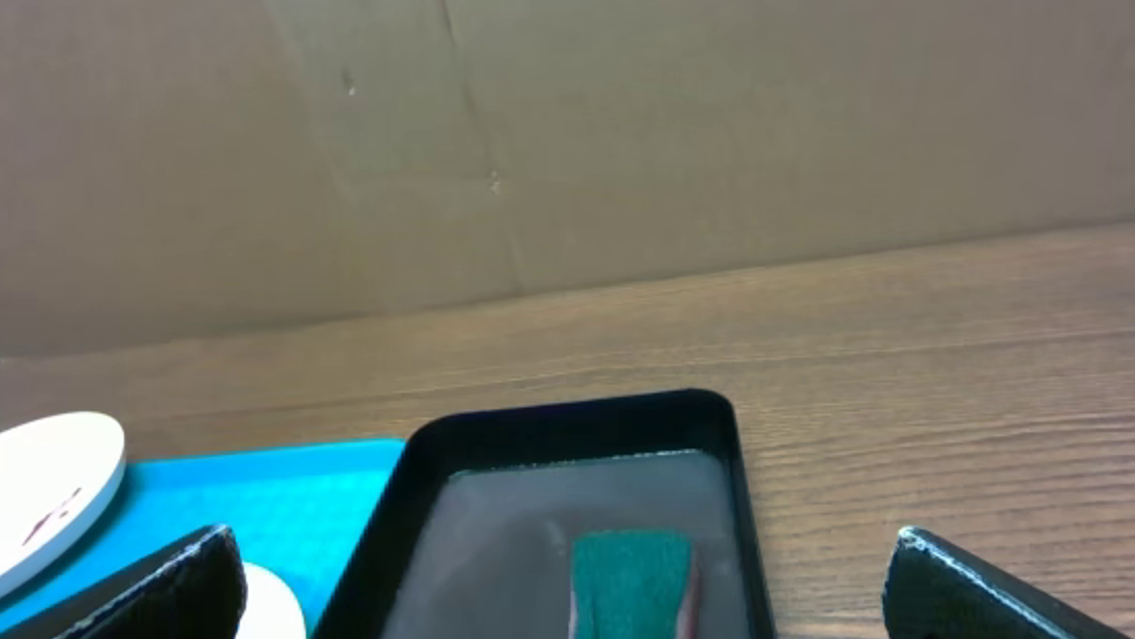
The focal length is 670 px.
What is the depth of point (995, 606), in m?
0.072
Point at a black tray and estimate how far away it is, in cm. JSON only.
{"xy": [517, 476], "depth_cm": 40.3}
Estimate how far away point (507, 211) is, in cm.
61.7
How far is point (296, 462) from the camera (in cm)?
45.0
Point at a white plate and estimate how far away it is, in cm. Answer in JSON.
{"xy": [13, 497], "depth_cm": 47.4}
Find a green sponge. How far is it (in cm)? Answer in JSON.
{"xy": [633, 565], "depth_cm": 28.7}
